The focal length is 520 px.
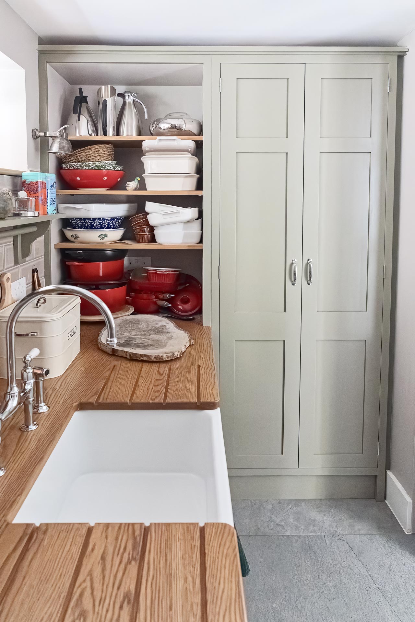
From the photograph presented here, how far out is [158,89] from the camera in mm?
2838

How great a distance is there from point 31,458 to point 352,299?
1874 mm

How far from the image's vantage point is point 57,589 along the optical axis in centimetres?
82

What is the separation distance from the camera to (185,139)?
252 cm

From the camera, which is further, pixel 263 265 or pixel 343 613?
pixel 263 265

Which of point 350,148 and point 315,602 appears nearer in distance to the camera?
point 315,602

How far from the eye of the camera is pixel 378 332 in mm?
2674

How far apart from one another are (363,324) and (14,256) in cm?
170

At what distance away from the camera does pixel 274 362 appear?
268 cm

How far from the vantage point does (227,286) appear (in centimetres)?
261

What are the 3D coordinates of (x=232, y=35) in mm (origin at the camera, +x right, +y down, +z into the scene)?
(118, -1272, 2412)

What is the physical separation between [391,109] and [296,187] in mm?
587

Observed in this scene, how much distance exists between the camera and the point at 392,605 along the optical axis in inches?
78.5

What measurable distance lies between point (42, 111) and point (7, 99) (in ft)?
0.70

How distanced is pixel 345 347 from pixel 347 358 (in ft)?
0.20

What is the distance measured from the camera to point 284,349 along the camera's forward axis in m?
2.67

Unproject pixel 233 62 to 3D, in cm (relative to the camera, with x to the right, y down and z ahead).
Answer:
(12, -117, 247)

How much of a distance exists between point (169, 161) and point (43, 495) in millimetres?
1748

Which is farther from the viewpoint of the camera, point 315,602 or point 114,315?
point 114,315

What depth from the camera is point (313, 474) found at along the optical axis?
9.04 feet

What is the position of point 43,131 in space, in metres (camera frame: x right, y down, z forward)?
(-0.76, -0.84, 2.44)
